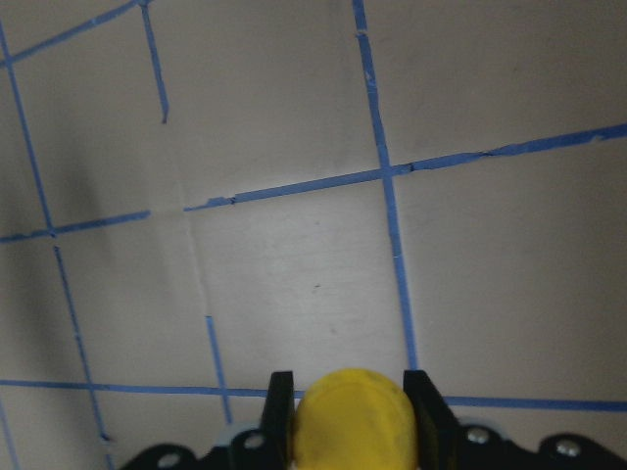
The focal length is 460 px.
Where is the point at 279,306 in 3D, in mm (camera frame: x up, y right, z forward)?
(-83, -41, 523)

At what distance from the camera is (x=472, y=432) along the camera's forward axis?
0.370 feet

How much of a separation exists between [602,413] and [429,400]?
377mm

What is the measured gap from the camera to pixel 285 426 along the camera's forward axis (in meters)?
0.124

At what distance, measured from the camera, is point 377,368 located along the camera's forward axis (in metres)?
0.491

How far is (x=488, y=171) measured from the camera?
1.344ft

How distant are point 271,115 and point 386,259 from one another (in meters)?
0.193

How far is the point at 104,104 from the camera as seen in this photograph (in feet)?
1.850

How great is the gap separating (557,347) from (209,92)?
1.432 ft

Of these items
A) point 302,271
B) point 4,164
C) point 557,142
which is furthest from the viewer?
point 4,164

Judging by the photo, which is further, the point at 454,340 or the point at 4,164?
the point at 4,164

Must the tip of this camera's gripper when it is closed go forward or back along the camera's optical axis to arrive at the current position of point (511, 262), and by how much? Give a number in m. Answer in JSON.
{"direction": "forward", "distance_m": 0.257}

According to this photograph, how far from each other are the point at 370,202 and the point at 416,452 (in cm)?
33.6

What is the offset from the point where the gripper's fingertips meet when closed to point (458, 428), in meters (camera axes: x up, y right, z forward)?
(0.008, 0.025, -0.044)

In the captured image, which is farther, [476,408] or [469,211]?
[476,408]

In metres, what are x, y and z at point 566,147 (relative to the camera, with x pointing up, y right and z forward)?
(0.074, 0.211, 0.382)

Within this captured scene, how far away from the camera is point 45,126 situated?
611 millimetres

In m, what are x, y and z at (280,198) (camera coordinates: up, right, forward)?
(0.040, -0.038, 0.495)

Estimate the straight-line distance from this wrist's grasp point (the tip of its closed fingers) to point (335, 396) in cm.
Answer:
2.1

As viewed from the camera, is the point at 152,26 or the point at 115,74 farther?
the point at 115,74

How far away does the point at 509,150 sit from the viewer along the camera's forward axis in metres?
0.399

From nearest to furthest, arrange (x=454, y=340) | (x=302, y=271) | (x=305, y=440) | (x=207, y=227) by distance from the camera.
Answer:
(x=305, y=440) → (x=454, y=340) → (x=302, y=271) → (x=207, y=227)

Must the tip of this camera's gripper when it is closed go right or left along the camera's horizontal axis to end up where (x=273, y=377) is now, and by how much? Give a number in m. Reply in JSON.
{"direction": "left", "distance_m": 0.026}

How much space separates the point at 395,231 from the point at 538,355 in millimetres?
176

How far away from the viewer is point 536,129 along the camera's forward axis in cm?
38.8

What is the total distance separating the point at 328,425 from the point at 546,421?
38.6 cm

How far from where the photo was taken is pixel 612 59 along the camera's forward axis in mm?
358
